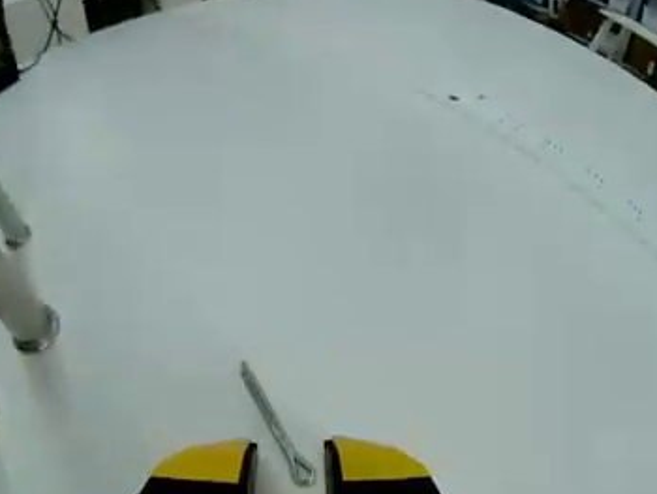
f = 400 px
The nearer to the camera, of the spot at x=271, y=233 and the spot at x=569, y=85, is the spot at x=271, y=233.
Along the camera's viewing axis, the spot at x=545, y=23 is 317.5cm out.
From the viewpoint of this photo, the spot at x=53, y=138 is 25.9cm away.
